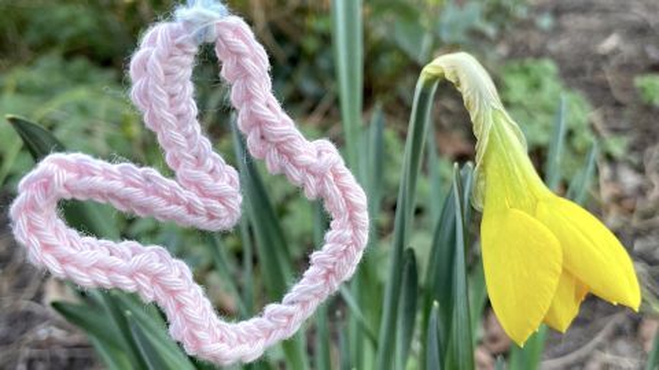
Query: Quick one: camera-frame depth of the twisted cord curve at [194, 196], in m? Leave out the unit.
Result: 0.335
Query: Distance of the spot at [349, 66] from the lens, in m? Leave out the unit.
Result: 0.460
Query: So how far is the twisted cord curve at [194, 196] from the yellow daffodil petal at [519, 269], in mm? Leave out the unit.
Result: 92
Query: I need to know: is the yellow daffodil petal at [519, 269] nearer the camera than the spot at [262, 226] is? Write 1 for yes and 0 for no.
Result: 1
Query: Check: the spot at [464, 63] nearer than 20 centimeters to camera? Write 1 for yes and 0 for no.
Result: 0
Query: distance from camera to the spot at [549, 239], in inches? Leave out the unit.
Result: 13.2
